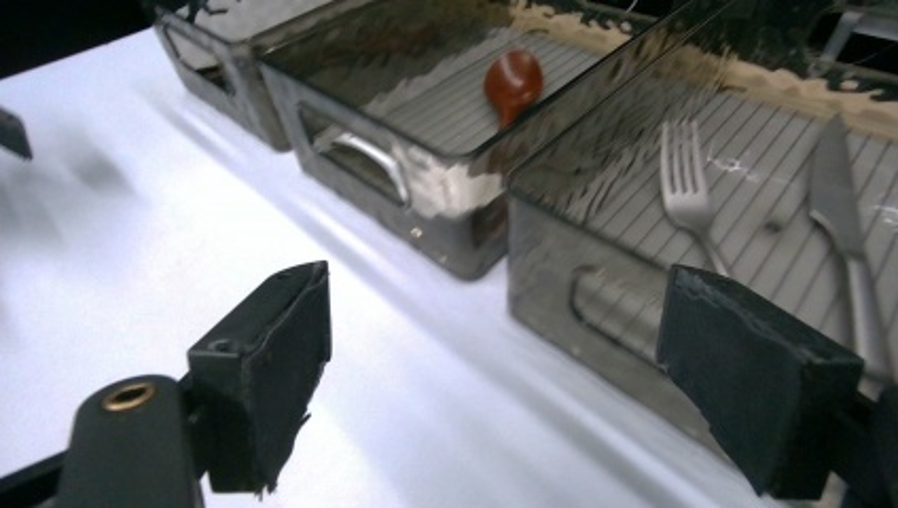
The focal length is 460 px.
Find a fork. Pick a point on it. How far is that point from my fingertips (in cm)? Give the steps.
Where the fingertips would meet: pixel (485, 281), depth ≈ 11.2 cm
Fork: pixel (685, 185), depth ≈ 25.6 cm
Ahead = object depth - fingertip depth = 25.6 - 11.2 = 14.4 cm
Right of the fingertips ≈ 12.3 cm
Down from the fingertips ≈ -4.5 cm
Distance = sqrt(ahead^2 + right^2 + down^2) = sqrt(14.4^2 + 12.3^2 + (-4.5)^2) = 19.5 cm
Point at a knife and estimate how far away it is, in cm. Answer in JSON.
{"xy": [841, 216], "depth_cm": 23.4}
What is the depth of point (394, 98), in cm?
33.7
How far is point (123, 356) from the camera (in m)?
0.215
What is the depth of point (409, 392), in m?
0.190
